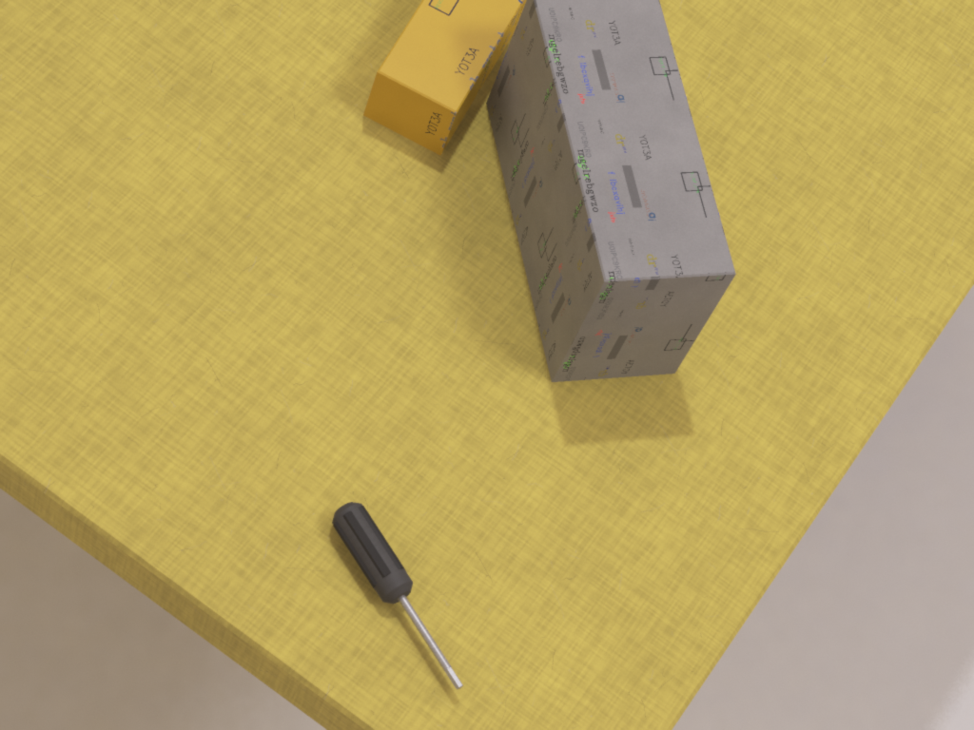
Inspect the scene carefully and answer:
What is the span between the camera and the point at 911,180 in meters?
1.262

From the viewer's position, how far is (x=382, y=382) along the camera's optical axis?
1.129 m

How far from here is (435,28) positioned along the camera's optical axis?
3.898 feet

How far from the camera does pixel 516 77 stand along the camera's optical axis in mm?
1170

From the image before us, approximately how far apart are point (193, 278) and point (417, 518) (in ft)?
0.520

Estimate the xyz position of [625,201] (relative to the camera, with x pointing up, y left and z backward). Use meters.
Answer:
(0.075, -0.063, -1.092)

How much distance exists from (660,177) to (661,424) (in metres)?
0.126

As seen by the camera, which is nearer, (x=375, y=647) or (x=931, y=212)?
(x=375, y=647)

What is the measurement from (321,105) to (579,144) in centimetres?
16.1

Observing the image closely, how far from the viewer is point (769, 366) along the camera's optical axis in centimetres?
118.3

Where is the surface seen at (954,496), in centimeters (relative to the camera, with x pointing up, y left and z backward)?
(-10.7, -37.9, -193.3)

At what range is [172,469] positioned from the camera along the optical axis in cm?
108.2

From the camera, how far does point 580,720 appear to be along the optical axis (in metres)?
1.068

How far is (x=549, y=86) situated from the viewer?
1124 millimetres

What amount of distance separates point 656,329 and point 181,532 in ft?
0.792

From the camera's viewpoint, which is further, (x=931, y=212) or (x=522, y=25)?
(x=931, y=212)

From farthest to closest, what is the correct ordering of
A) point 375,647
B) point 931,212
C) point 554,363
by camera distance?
1. point 931,212
2. point 554,363
3. point 375,647
